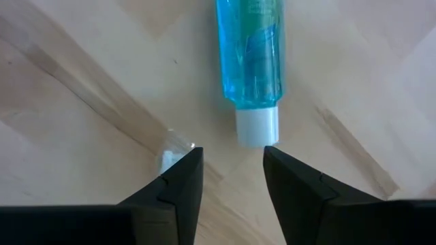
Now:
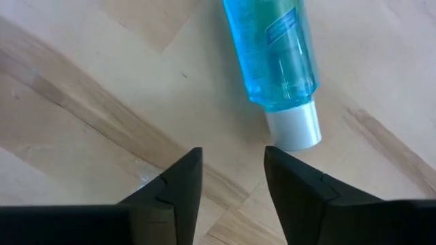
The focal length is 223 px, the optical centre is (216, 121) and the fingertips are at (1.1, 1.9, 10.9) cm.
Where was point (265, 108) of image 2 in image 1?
[236, 106]
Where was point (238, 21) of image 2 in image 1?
[225, 26]
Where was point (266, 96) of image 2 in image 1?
[238, 95]
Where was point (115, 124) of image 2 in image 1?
[105, 99]
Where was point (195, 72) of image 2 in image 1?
[185, 59]
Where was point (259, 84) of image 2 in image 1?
[234, 83]
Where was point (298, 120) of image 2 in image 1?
[261, 120]
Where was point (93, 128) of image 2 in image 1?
[83, 102]
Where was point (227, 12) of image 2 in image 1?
[218, 15]
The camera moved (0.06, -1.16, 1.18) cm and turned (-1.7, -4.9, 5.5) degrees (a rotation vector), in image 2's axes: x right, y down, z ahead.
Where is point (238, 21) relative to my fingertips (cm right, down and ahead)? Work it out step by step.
Match in image 1: (225, 26)
Lens distortion: small
Without the rotation = (225, 26) rotated by (1.7, 4.9, -5.5) degrees = (235, 16)
Disparity in y = 16 − 21 = -5 px, too small to triangulate
Depth ≈ 9.4 cm
Right of the camera = (x − centre x) × depth / focal length = (238 − 216) × 9.4 / 223 = 0.9 cm
Down from the camera = (y − centre y) × depth / focal length = (21 − 121) × 9.4 / 223 = -4.2 cm
Offset = (right, down, depth) − fingertips = (0.9, -4.2, 9.4) − (1.1, 1.9, 10.9) = (-0.2, -6.1, -1.5) cm
Between the fingers? no
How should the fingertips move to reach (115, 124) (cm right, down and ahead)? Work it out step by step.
Match in image 1: (105, 99)
Lens distortion: small
Without the rotation = (105, 99) rotated by (1.7, 4.9, -5.5) degrees = (126, 103)
Disparity in y = 103 − 124 = -21 px
Pixels from centre = 103 − 121 = -18 px
Depth = (focal length × move down − pixels from centre × move ahead) / disparity = (223 × (-1.16) − (-18) × 1.18) / (-21) = (-258.68 − (-21.24)) / (-21) = -237.44 / (-21) = 11.3 cm
Right of the camera = (x − centre x) × depth / focal length = (115 − 216) × 11.3 / 223 = -5.1 cm
Down from the camera = (y − centre y) × depth / focal length = (124 − 121) × 11.3 / 223 = 0.2 cm
Offset = (right, down, depth) − fingertips = (-5.1, 0.2, 11.3) − (1.1, 1.9, 10.9) = (-6.2, -1.7, 0.4) cm
Between the fingers? no
